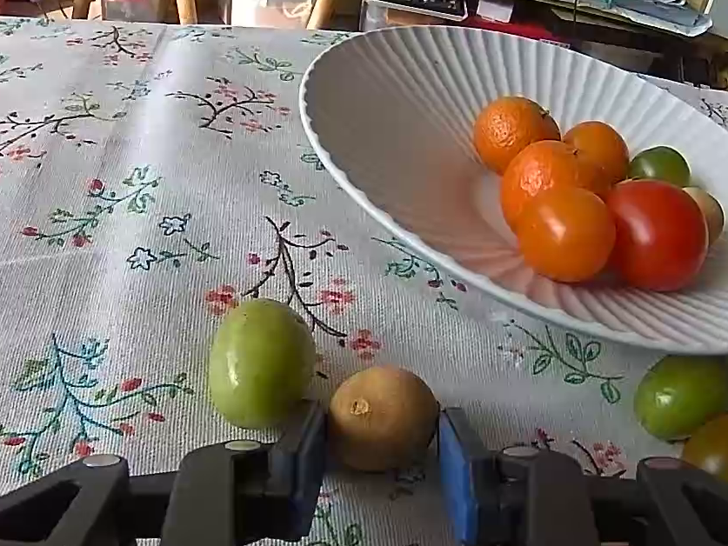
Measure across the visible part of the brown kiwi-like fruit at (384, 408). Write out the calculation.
Actual size ≈ 2.5 cm
Endpoints: (384, 365), (384, 472)
Size in the image = 472 - 365 = 107 px
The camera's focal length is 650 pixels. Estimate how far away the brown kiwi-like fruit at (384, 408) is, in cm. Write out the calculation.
Depth = focal length * actual size / size in the image = 650 * 2.5 / 107 = 15.2 cm
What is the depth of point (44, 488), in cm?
8.2
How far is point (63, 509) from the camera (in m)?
0.08
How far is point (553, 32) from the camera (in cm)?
114.6
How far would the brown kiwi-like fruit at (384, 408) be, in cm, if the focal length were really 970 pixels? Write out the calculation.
Depth = focal length * actual size / size in the image = 970 * 2.5 / 107 = 22.7 cm
